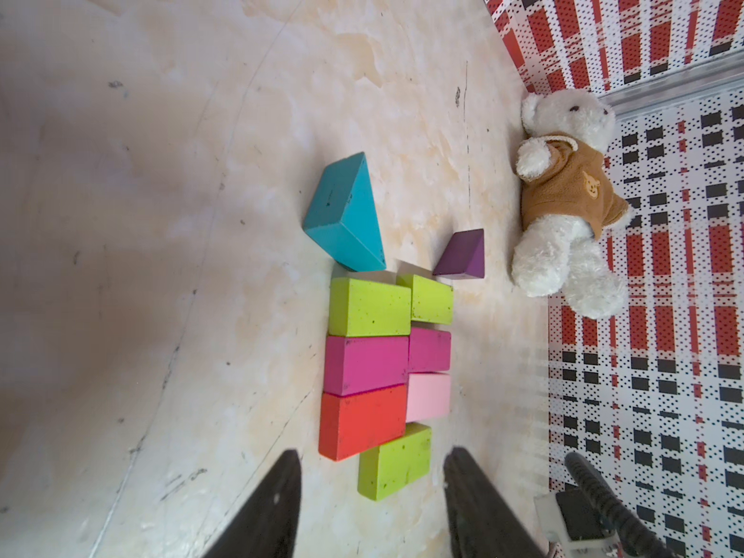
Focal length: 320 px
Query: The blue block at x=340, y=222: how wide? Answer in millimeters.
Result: The blue block at x=340, y=222 has a width of 37 mm.
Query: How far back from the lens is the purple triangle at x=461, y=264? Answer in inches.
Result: Measured from the camera, the purple triangle at x=461, y=264 is 10.3 in away.
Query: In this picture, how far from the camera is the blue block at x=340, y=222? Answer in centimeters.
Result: The estimated depth of the blue block at x=340, y=222 from the camera is 14.9 cm.
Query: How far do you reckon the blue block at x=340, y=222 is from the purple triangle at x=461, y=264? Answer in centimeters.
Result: The direct distance between the blue block at x=340, y=222 and the purple triangle at x=461, y=264 works out to 14.3 cm.
